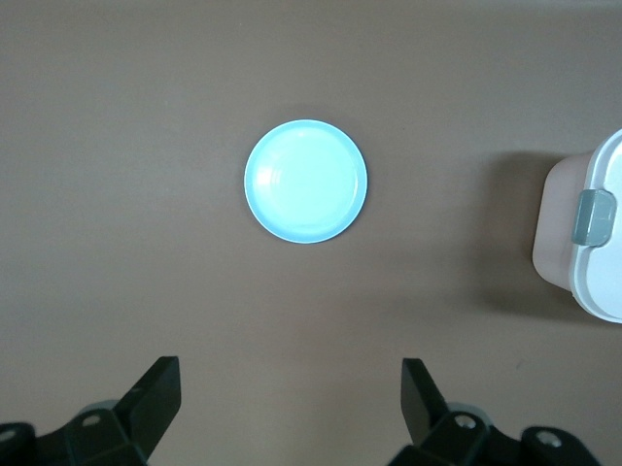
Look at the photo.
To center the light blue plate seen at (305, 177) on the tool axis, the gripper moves 0.1 inches to the left and 4.6 inches up.
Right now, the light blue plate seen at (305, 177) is 17.5 inches from the gripper tips.
